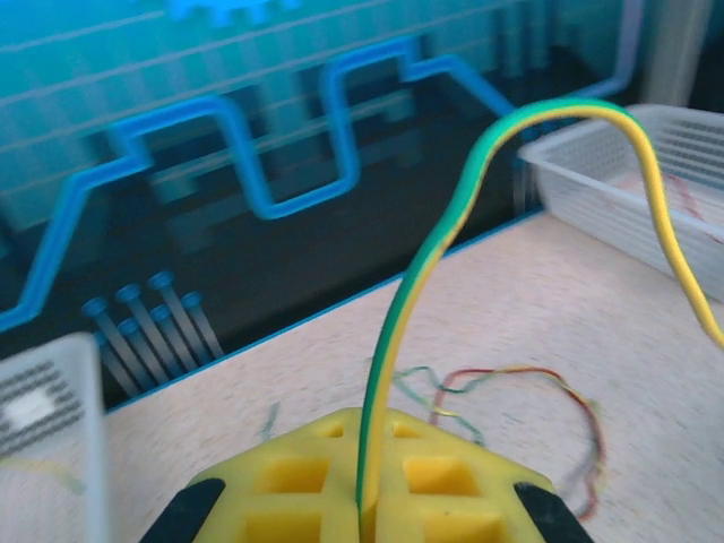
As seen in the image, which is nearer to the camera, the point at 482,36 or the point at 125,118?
the point at 125,118

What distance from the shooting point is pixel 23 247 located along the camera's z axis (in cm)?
42.3

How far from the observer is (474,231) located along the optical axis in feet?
2.24

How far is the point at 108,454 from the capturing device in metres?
0.47

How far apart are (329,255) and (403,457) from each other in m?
0.52

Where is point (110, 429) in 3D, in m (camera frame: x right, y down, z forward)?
(-0.285, 0.179, 0.493)

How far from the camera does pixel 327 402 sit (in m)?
0.47

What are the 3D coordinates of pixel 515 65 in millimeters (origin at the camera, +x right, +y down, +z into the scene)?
(203, -273, 580)

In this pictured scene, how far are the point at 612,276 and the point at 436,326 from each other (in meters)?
0.23

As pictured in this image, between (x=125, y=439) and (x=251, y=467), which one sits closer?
(x=251, y=467)

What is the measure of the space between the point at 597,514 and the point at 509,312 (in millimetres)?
235

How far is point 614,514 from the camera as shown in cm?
33.0

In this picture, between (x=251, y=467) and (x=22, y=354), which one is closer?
(x=251, y=467)

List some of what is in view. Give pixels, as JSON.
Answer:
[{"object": "green-yellow cable", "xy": [453, 215]}]

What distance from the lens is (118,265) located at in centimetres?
47.0

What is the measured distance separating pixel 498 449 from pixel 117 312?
42.4 cm

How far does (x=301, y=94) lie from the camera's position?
476mm

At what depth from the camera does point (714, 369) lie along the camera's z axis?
41.1 centimetres
